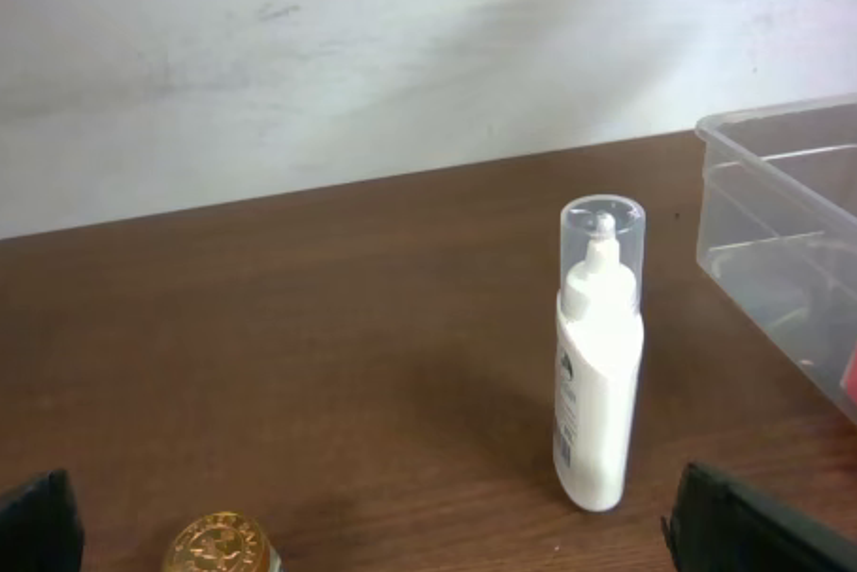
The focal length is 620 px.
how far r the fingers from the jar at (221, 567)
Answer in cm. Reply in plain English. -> Measured at the fingertips, my distance to the jar at (221, 567) is 15.3 centimeters.
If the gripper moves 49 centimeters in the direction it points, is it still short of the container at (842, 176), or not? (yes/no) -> no
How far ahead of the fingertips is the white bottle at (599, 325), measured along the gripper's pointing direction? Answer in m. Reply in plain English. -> Measured along the approach axis, the fingertips are short of the white bottle at (599, 325) by 0.125 meters.
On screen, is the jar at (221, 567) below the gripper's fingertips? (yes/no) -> Yes.
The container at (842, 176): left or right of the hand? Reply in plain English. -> For alignment with the container at (842, 176), the direction of travel is right.
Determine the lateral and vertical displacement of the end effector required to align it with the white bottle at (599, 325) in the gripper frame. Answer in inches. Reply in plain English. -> In the gripper's own frame, pointing the fingers straight at the white bottle at (599, 325) calls for a shift of 3.2 inches right and 1.6 inches down.
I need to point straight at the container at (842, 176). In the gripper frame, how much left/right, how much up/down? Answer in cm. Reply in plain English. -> The in-plane displacement from the gripper axis to the container at (842, 176) amounts to 30.7 centimeters right and 4.2 centimeters down.
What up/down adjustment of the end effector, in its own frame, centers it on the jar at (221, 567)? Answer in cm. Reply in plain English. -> The gripper's vertical error to the jar at (221, 567), expressed in its own frame, is 11.7 centimeters down.
